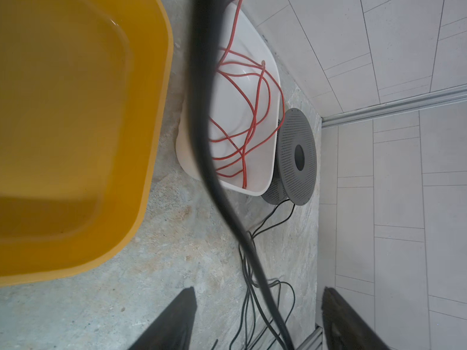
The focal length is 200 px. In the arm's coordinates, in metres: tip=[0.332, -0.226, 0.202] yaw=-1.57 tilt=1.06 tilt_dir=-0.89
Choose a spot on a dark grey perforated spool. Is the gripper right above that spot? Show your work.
Dark grey perforated spool: pixel (297, 155)
Going straight down, the gripper lands at: (255, 299)
Gap right in the picture: about 0.328 m
Gap up in the picture: about 0.150 m
Picture right, in the arm's axes = (cos(yaw), sin(yaw)) = (cos(-1.57), sin(-1.57)) = (0.001, -1.000)
Picture up, in the arm's axes = (-sin(yaw), cos(yaw)) = (1.000, 0.001)
Move = gap right * picture right + gap up * picture up = 0.328 * (0.001, -1.000) + 0.150 * (1.000, 0.001) = (0.150, -0.328) m
New position = tip + move = (0.332, -0.226) + (0.150, -0.328) = (0.482, -0.554) m
Length of the move = sqrt(0.150^2 + (-0.328)^2) = 0.361 m
Lined up (within 0.02 m)? 0.361 >= 0.02, so no
